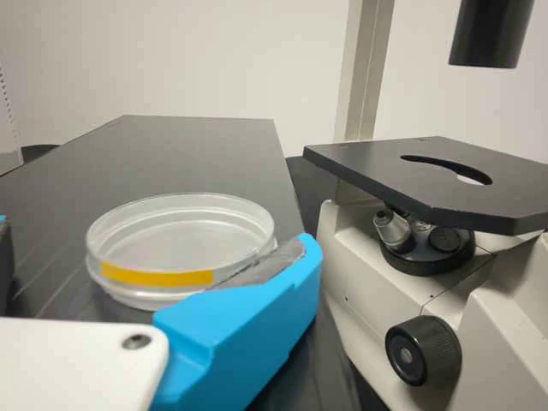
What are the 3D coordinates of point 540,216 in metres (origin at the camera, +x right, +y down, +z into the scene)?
(0.156, 0.006, 0.217)

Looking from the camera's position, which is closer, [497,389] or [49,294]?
[49,294]

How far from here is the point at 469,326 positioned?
0.797ft

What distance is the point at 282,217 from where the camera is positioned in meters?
0.27

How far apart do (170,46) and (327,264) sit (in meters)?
0.80

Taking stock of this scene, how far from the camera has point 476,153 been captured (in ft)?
1.16

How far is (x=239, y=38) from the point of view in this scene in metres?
0.96

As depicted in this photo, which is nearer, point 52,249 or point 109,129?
point 52,249

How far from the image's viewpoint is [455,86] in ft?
3.31

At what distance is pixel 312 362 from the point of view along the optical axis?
5.12 inches

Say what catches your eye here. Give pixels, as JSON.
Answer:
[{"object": "yellow band", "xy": [155, 276]}]

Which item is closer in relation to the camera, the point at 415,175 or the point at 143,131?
the point at 415,175

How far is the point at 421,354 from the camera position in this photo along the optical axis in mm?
242

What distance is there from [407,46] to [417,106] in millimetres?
160

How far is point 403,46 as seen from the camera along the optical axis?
3.221 ft

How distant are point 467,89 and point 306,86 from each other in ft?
1.42

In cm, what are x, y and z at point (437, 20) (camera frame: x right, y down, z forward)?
(41.9, -46.7, 94.8)

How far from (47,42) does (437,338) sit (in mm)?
1097
